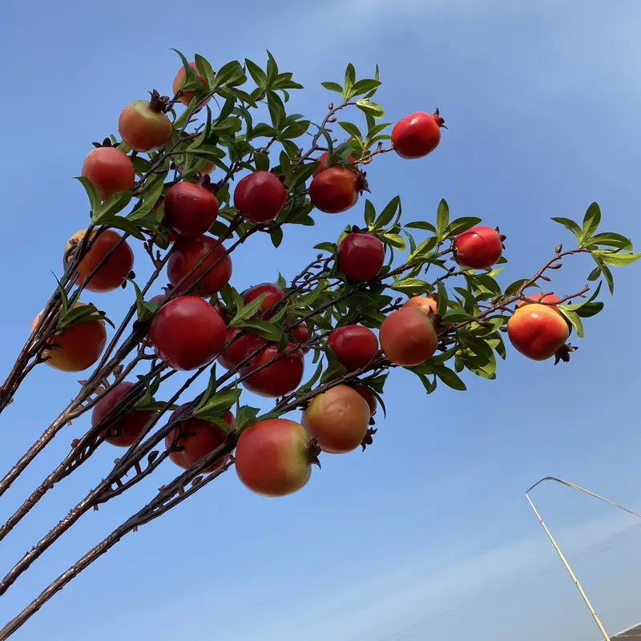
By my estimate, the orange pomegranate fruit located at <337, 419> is 61.9 cm from the camera.
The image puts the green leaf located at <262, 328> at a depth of 61.9 cm.
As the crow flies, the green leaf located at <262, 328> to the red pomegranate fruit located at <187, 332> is 5.6 cm.
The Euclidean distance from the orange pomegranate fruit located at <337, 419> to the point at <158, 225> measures 19.3 cm.
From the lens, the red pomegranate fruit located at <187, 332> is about 59.0 cm away.
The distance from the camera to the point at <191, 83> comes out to 69.2 cm.
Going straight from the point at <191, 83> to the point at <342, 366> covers 24.8 cm.
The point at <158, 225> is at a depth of 65.6 cm.
